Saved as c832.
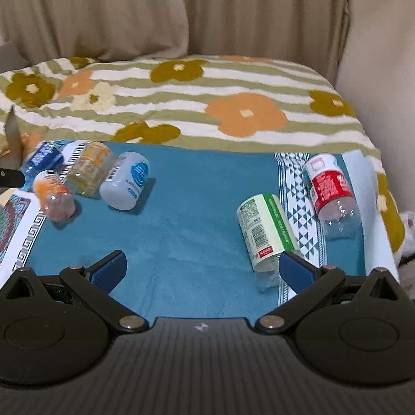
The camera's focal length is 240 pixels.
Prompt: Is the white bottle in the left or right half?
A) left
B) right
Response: A

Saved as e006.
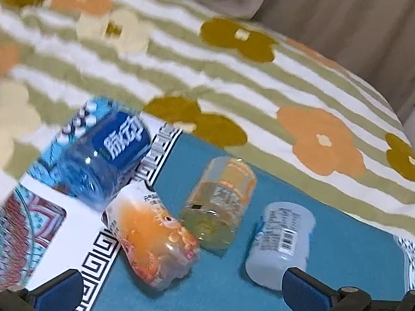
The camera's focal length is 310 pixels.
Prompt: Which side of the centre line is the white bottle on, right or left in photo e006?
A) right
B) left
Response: A

